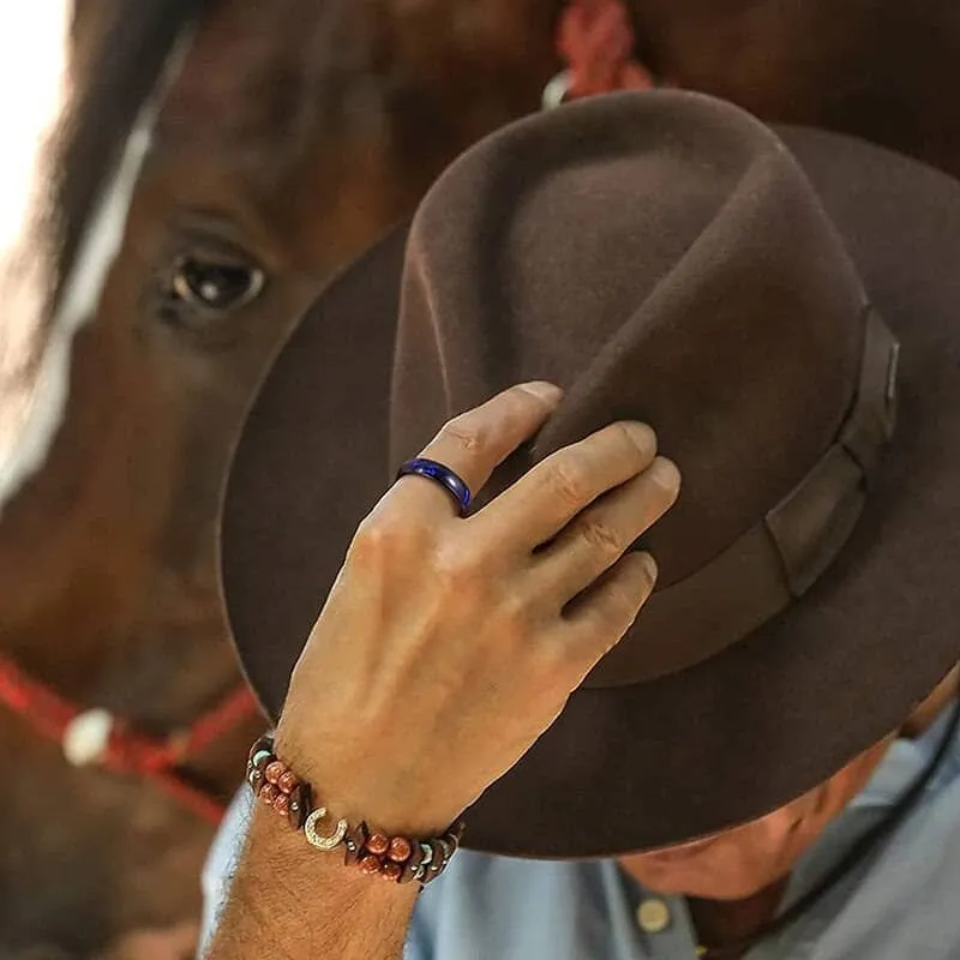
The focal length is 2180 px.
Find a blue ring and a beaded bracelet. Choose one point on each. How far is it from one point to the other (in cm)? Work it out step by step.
Blue ring: at (439, 479), depth ~ 68.5 cm
Beaded bracelet: at (351, 838), depth ~ 70.3 cm
Difference in the image plane ~ 11.9 cm
Depth difference = 70.3 - 68.5 = 1.8 cm
Distance = sqrt(difference in the image plane**2 + depth difference**2) = sqrt(11.9**2 + 1.8**2) = 12.0 cm
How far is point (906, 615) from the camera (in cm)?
77.7
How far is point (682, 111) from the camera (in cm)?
79.3
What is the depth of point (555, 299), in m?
0.756
